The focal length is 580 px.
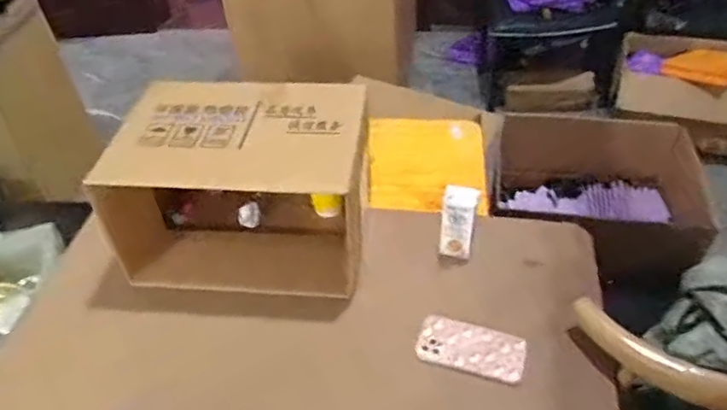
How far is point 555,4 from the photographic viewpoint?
1.96 meters

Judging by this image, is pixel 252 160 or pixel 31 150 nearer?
pixel 252 160

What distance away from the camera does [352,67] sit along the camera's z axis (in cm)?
193.0

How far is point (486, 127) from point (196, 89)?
72.3cm

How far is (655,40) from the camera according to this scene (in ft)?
6.82

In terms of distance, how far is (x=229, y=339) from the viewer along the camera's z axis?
1.11 meters

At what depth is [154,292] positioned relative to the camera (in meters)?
0.97

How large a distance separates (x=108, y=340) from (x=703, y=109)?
68.27 inches

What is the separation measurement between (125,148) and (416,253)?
52.3 centimetres

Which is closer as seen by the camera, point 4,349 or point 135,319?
point 4,349

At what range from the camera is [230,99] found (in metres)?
0.96

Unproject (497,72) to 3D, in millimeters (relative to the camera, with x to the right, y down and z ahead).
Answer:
(502, -496, 2157)

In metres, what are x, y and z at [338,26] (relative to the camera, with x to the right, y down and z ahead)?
(-0.081, -0.575, 1.865)

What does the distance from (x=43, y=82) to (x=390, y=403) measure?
5.296 ft

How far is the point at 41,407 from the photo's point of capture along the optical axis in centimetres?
96.1

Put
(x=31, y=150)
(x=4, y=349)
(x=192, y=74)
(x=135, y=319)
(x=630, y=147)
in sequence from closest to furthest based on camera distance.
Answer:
(x=4, y=349) → (x=135, y=319) → (x=630, y=147) → (x=31, y=150) → (x=192, y=74)

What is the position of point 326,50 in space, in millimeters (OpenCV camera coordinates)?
(-125, -519, 1947)

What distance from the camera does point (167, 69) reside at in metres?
2.51

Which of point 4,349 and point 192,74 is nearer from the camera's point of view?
point 4,349

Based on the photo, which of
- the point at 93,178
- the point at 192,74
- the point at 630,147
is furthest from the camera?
the point at 192,74

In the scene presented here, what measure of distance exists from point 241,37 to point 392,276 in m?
1.34

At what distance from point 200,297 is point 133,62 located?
5.928ft

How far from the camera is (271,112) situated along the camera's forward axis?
924mm
